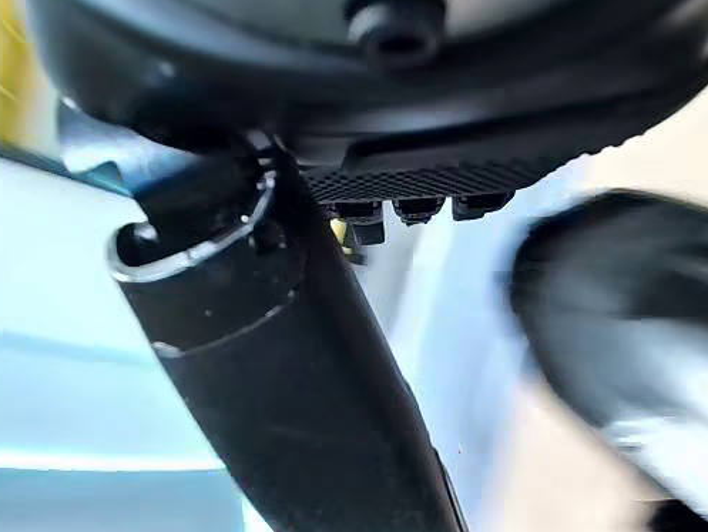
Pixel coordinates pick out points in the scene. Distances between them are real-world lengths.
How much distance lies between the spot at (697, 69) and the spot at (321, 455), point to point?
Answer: ~6.8 cm
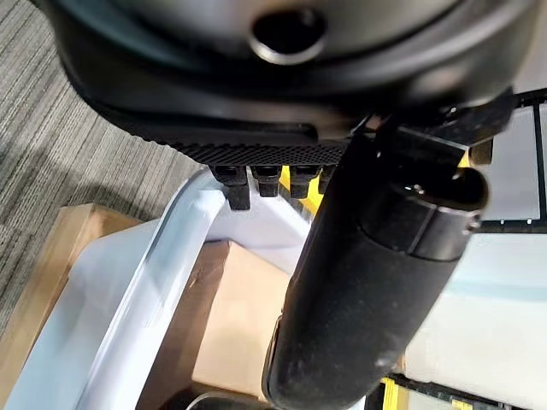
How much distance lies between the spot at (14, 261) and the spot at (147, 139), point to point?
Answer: ~56.3 cm
